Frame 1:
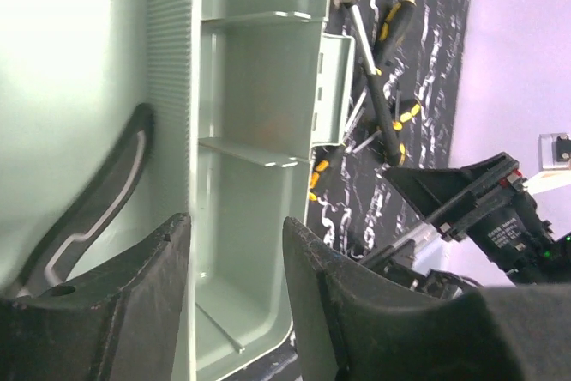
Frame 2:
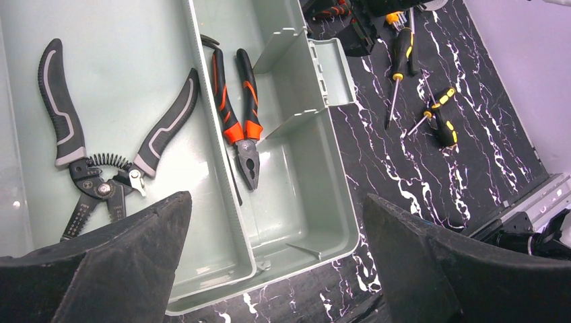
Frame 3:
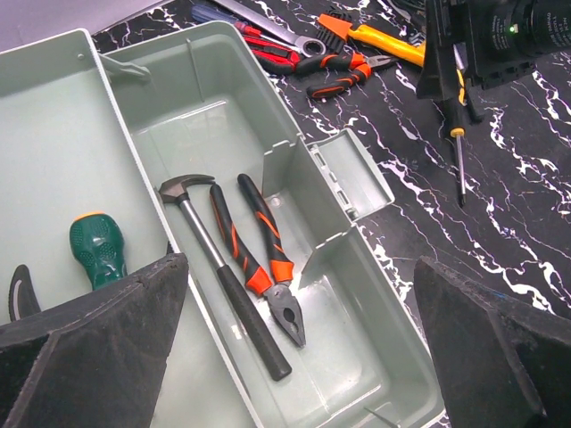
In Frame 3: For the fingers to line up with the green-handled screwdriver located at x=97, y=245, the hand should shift 14.1 centimetres to the left.
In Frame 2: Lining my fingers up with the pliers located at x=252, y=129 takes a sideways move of 3.5 centimetres to the left.
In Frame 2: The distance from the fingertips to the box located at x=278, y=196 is 25.8 centimetres.
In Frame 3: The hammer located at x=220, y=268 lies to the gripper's left.
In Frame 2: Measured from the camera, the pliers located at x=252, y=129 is 39.0 centimetres away.
